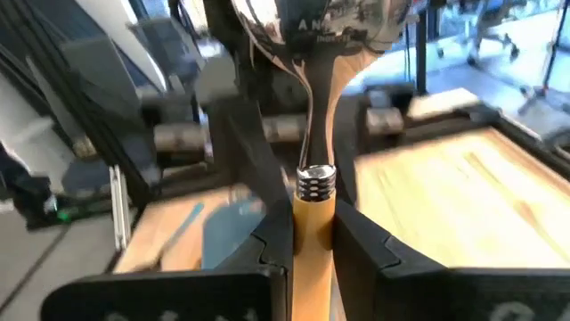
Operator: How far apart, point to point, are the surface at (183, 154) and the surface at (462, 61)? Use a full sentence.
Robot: The surface at (183, 154) and the surface at (462, 61) are 135.9in apart.
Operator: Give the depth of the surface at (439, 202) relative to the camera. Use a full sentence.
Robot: Seen from the camera, the surface at (439, 202) lies at a depth of 17.3in.
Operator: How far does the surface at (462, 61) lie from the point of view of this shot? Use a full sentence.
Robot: The depth of the surface at (462, 61) is 115.7in.
